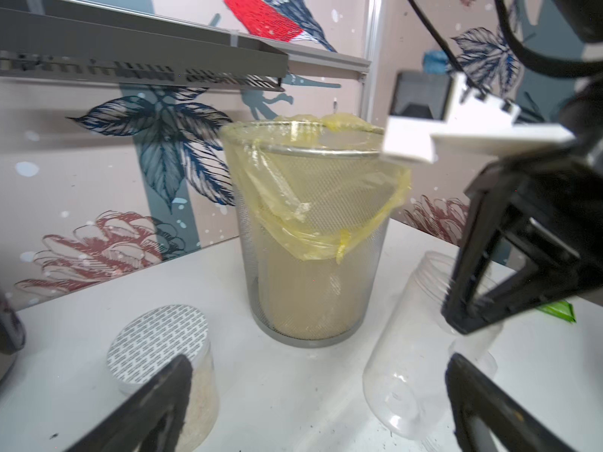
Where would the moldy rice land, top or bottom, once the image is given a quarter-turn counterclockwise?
bottom
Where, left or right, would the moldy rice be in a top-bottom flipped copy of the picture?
left
